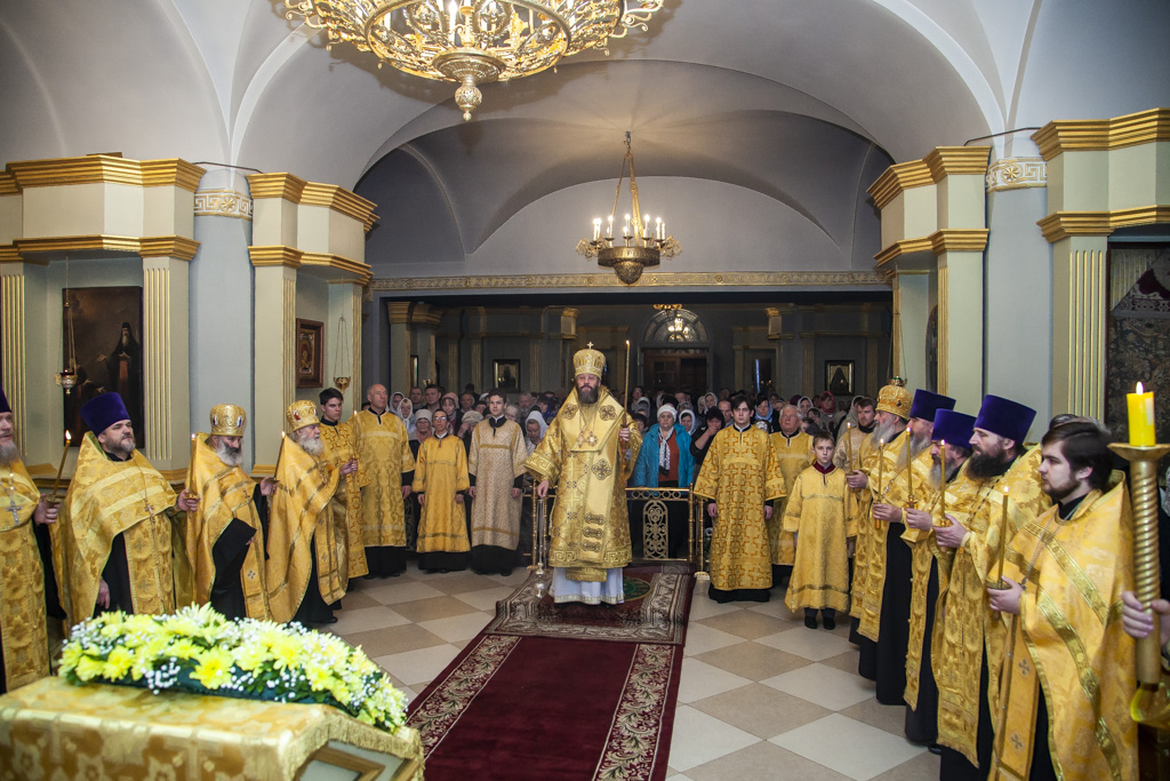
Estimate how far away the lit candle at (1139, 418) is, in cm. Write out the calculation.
Opposite edges: (1139, 381), (1142, 446)
Physical span ≈ 15.2 cm
Apparent span = √((1142 - 1139)² + (446 - 381)²) = 65 px
Focal length ≈ 810 px
Depth = focal length · physical span / apparent span = 810 · 15.2 / 65 = 189.4 cm
